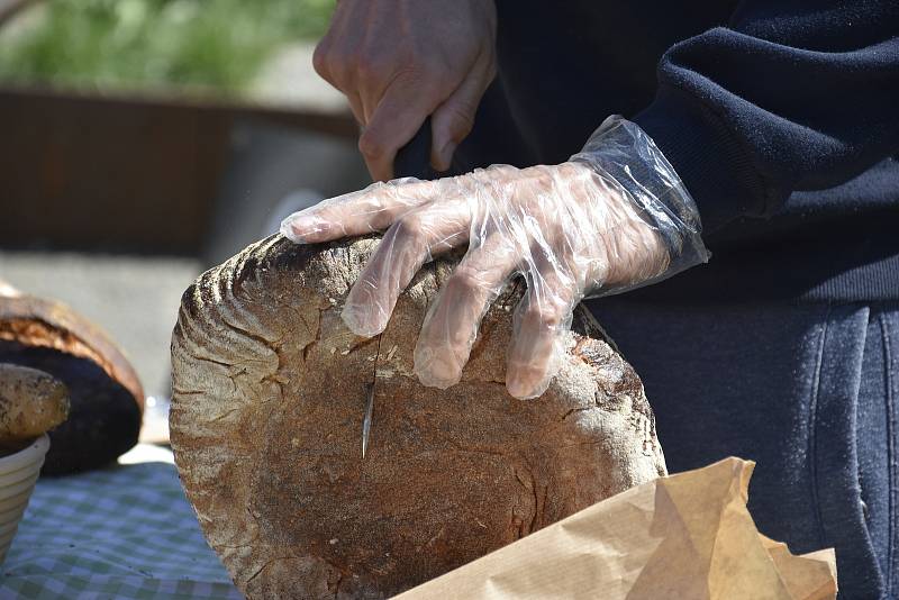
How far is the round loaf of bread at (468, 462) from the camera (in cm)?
136.2
